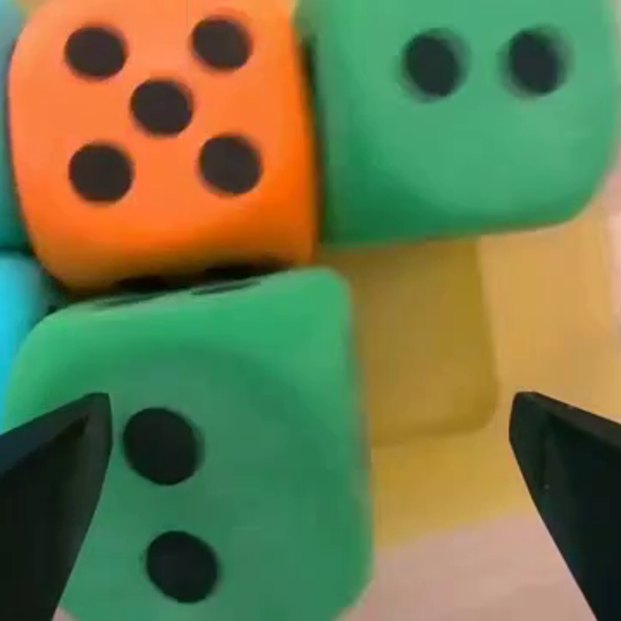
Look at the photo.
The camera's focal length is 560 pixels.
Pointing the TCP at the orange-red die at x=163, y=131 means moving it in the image up.
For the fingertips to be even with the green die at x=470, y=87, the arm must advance 0.055 metres.
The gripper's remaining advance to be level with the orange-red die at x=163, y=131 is 0.049 metres.
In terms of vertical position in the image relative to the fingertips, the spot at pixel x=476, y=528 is further down.
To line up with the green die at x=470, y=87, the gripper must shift right.
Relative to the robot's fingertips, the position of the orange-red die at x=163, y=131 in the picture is higher.
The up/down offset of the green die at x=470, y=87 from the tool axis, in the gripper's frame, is 0.062 metres up.
